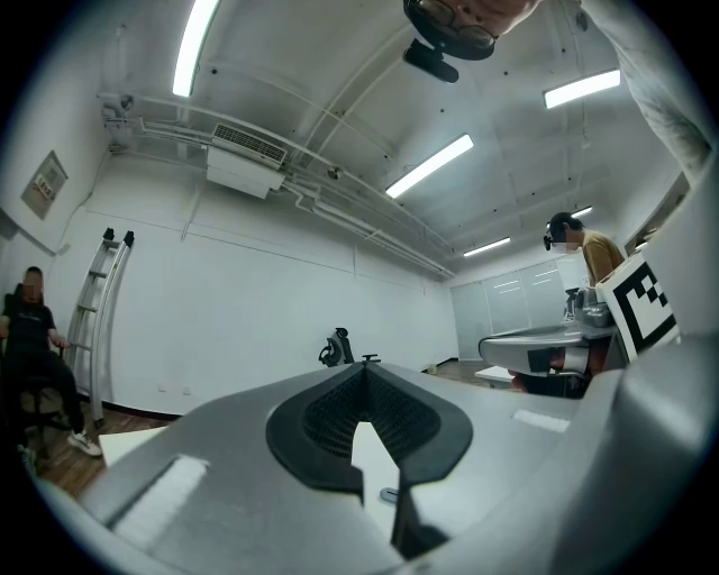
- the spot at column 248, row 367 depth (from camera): 228.1in
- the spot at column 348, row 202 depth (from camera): 413.2in
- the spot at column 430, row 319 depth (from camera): 613.9in
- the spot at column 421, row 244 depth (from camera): 622.9in
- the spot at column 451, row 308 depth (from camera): 746.5in
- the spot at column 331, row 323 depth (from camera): 352.7in
